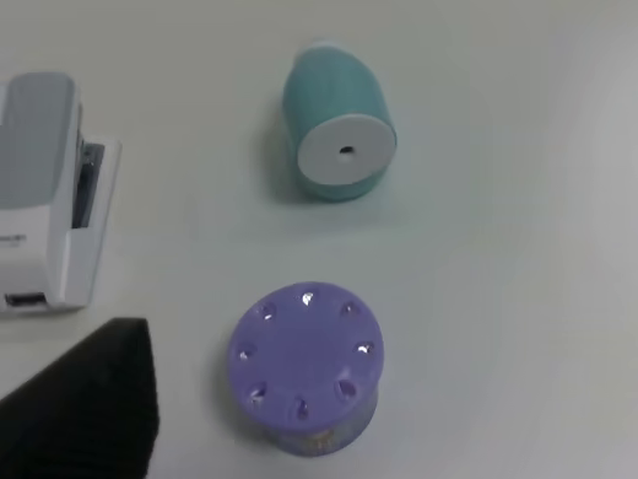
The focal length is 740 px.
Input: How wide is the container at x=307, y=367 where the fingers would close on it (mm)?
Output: That'd be about 74 mm.
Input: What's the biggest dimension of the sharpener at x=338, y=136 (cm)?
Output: I'd put the sharpener at x=338, y=136 at 9.8 cm.
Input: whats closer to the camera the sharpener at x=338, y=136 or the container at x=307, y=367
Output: Closer: the container
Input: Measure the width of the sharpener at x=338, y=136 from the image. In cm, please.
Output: 6.0 cm or so.
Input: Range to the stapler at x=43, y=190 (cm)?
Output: It's about 40.8 cm away.
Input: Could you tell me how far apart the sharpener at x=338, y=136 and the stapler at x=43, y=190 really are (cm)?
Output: Around 16.3 cm.
